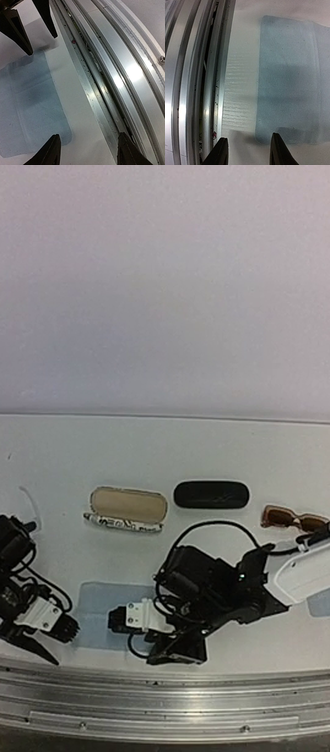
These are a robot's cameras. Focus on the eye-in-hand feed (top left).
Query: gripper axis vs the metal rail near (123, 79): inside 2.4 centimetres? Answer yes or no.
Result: no
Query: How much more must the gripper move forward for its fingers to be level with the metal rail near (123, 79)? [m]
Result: 0.06 metres in the pointing direction.
